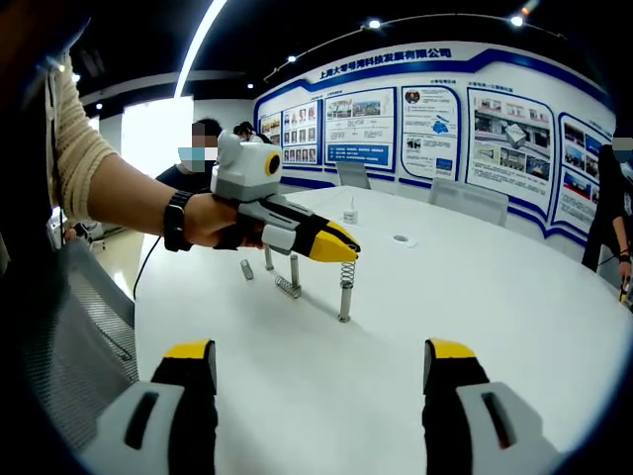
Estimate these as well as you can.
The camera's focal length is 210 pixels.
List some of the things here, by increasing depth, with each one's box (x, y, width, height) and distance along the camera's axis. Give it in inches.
1. black wristband: [163, 191, 30, 60], 7.9 in
2. metal bolt: [338, 282, 15, 41], 10.0 in
3. metal bolt: [290, 254, 11, 35], 12.5 in
4. gray mesh chair: [429, 178, 79, 49], 28.8 in
5. gray mesh chair: [336, 161, 35, 28], 81.7 in

